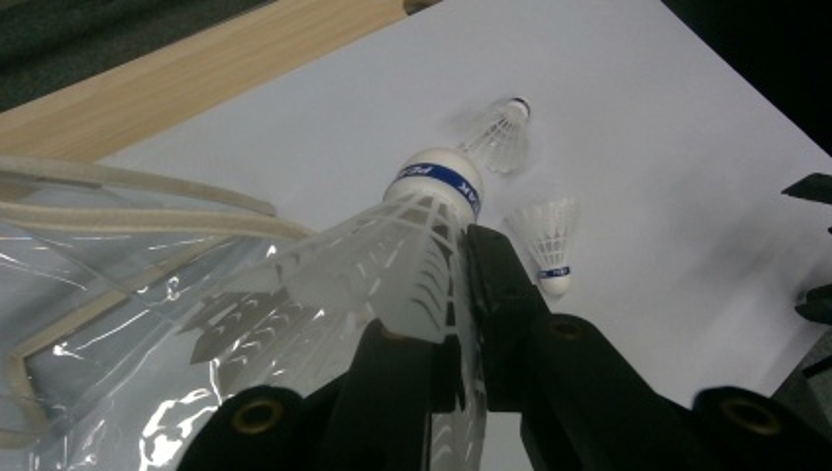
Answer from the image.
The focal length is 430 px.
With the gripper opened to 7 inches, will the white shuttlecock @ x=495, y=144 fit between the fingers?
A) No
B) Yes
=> B)
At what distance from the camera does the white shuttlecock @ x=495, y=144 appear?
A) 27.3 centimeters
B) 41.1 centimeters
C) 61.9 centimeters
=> B)
